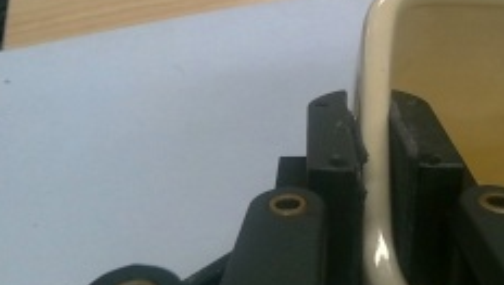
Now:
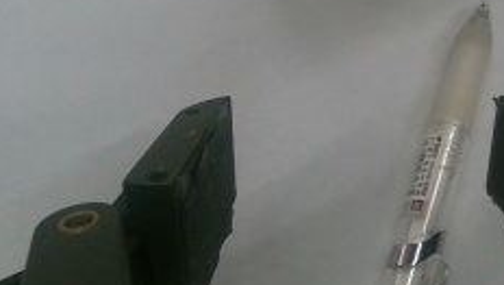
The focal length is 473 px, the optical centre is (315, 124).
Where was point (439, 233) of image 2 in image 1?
out of view
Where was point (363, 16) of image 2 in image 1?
out of view
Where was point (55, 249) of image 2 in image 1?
on the gripper
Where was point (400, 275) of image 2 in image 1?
out of view
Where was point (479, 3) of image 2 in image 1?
out of view
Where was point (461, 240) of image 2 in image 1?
out of view
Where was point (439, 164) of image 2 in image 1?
out of view
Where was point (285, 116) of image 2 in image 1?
out of view
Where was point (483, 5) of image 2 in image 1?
out of view
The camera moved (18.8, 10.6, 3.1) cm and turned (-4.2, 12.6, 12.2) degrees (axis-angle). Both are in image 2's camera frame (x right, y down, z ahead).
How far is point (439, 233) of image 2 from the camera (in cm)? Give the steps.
Match in image 1: out of view, so can't triangulate
Estimated depth ≈ 12.2 cm
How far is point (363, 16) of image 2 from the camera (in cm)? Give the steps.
Match in image 1: out of view, so can't triangulate
Estimated depth ≈ 15.9 cm
